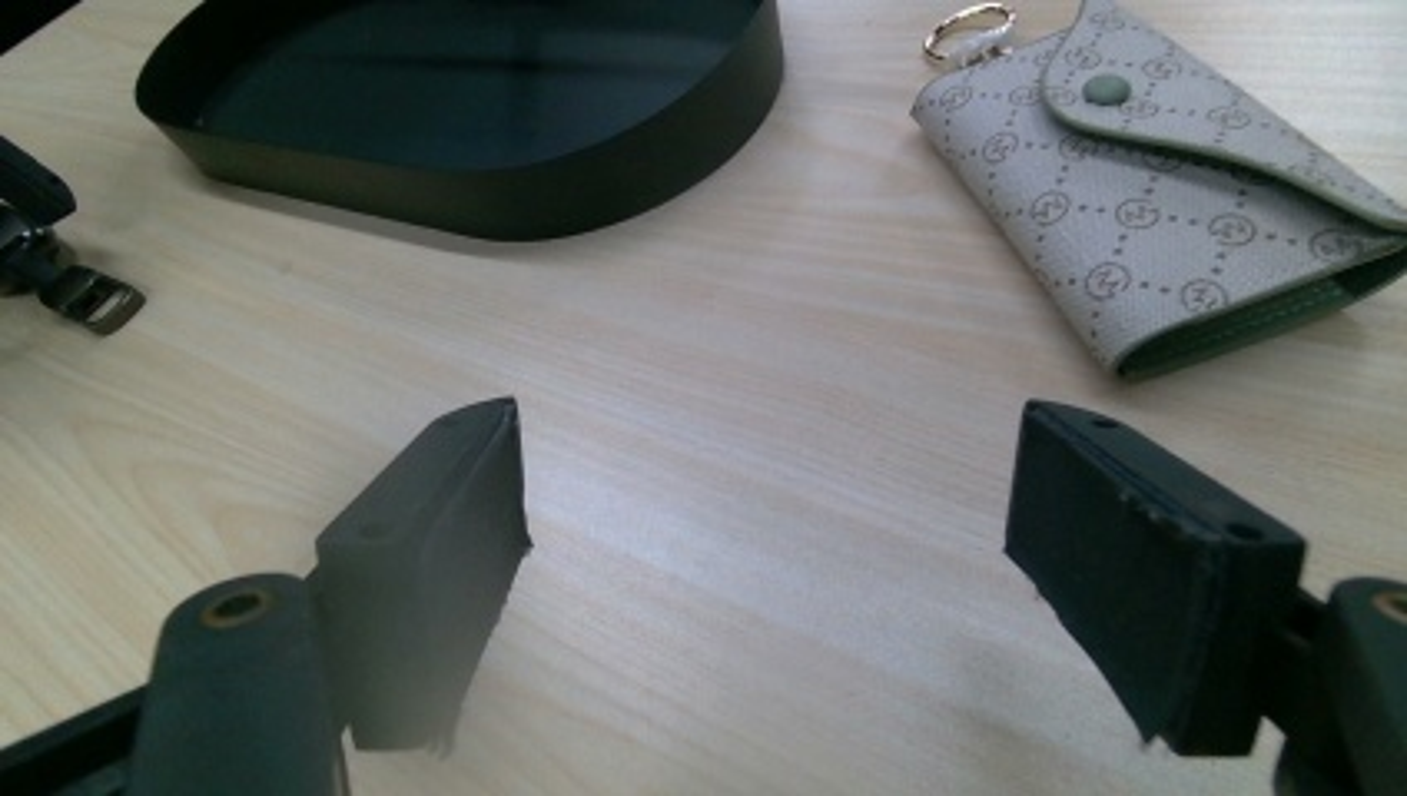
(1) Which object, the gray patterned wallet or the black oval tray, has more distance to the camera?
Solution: black oval tray
